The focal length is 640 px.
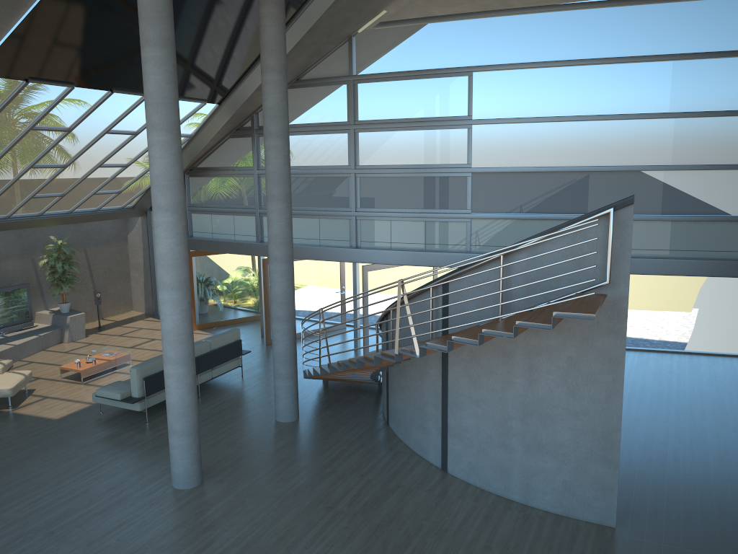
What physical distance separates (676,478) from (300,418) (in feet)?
17.8

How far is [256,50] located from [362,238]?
425 centimetres

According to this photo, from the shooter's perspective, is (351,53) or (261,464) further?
(351,53)

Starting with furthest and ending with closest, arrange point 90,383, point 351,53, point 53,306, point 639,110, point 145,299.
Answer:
1. point 145,299
2. point 53,306
3. point 351,53
4. point 90,383
5. point 639,110

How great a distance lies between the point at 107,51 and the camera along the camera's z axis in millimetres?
9333

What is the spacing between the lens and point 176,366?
7.75m

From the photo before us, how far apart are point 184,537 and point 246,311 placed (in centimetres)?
989

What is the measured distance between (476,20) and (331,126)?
3.54m

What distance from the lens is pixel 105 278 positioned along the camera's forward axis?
17.2 m

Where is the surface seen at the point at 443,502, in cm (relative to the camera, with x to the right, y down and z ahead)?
(89, 269, 762)

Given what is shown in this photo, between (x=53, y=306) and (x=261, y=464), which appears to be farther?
(x=53, y=306)

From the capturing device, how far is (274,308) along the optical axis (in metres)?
9.80

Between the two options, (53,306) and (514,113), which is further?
(53,306)

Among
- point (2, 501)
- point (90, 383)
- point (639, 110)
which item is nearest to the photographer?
point (2, 501)

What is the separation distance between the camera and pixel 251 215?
14765 millimetres

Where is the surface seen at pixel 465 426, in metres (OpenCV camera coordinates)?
(1.21, 1.87, 7.98)

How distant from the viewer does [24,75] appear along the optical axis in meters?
8.96

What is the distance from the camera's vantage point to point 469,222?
490 inches

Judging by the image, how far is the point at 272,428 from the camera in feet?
32.3

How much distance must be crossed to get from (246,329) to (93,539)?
9091mm

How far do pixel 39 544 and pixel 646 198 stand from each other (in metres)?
10.6

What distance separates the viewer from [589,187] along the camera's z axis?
11675mm

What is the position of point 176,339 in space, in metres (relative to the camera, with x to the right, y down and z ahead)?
(-2.32, 0.75, 7.69)
